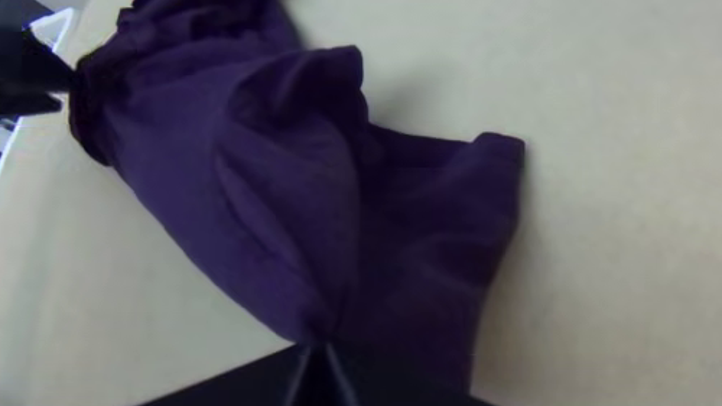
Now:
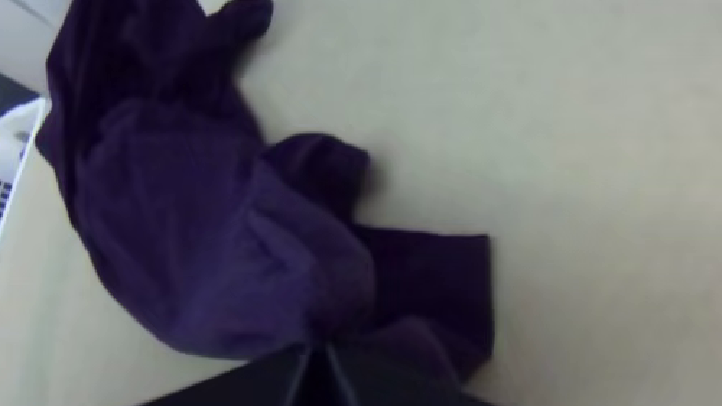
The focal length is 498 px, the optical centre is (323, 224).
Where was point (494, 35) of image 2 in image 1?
out of view
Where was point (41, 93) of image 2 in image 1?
[59, 15]
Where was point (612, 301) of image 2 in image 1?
[637, 225]
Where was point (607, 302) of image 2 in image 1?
[632, 225]
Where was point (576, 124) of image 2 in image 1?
[613, 62]
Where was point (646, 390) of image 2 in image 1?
[664, 314]
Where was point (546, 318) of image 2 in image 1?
[574, 234]
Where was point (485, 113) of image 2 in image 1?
[527, 42]
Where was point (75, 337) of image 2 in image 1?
[84, 237]
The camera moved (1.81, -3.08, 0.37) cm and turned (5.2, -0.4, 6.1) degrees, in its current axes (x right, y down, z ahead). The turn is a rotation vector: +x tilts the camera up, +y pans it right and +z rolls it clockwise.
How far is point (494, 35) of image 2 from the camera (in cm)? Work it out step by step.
In image 1: out of view, so can't triangulate
Depth by eye ≈ 26.5 cm
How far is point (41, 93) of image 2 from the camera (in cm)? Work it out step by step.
In image 1: (59, 15)
Lens distortion: too large to triangulate
Depth by eye ≈ 142.7 cm
